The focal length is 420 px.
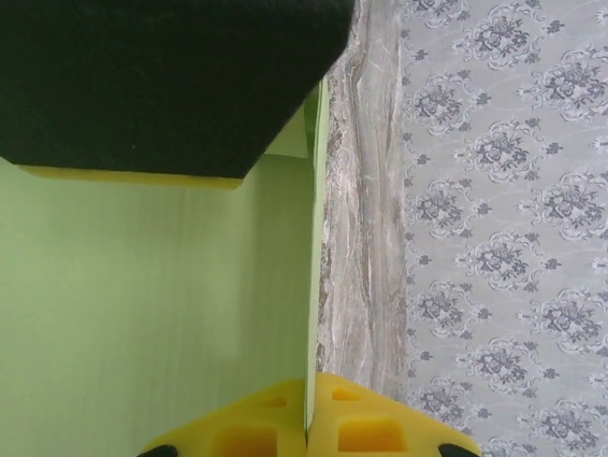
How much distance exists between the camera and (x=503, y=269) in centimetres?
45.1

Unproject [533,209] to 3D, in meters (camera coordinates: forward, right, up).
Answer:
(0.433, 0.237, 0.020)

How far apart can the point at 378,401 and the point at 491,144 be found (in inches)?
16.96

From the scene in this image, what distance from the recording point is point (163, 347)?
5.19 inches

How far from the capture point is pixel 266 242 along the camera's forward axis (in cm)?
13.5

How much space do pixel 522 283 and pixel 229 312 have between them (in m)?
0.402

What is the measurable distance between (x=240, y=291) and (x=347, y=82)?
0.255m

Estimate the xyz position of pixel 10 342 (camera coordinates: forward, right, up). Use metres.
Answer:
(0.128, -0.092, -0.036)

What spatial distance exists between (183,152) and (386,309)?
385 mm

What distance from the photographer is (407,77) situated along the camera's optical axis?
19.04 inches

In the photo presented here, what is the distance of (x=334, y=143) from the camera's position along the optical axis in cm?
32.0

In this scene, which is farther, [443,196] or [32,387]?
[443,196]

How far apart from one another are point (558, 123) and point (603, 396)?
0.277 m

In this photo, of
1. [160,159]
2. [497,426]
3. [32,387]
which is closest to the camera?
[160,159]

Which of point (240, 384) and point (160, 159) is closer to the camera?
point (160, 159)

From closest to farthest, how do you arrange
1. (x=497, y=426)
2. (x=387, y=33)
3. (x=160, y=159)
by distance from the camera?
1. (x=160, y=159)
2. (x=387, y=33)
3. (x=497, y=426)

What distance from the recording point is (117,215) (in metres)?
0.133

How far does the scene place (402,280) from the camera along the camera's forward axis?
1.529 feet

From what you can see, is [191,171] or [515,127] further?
[515,127]

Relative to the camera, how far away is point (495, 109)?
1.450 feet

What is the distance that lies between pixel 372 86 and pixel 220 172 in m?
0.352

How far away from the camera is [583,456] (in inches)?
16.83

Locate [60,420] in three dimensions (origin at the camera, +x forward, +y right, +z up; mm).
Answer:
(129, -77, -60)
